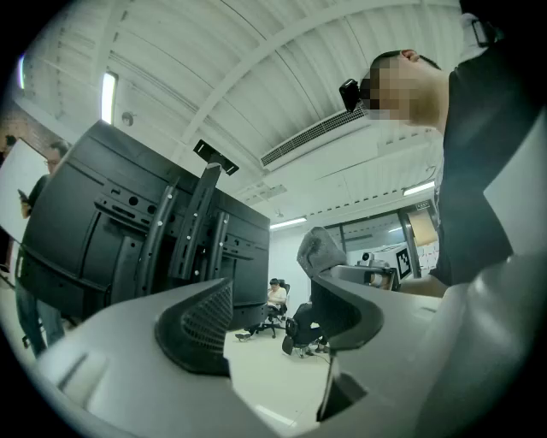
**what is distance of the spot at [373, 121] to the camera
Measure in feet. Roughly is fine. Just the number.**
3

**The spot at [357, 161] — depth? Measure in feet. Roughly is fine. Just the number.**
5

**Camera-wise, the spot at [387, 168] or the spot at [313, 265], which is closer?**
spot at [313, 265]

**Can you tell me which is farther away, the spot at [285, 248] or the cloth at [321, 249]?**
spot at [285, 248]

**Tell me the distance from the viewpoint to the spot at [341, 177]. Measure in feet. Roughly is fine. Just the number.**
7

